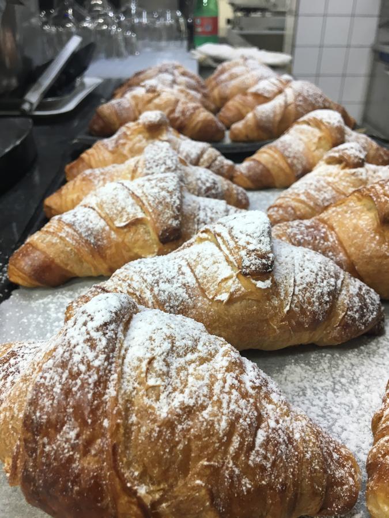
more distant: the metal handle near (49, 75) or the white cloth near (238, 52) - The white cloth.
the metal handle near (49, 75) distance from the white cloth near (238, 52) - 548 millimeters.
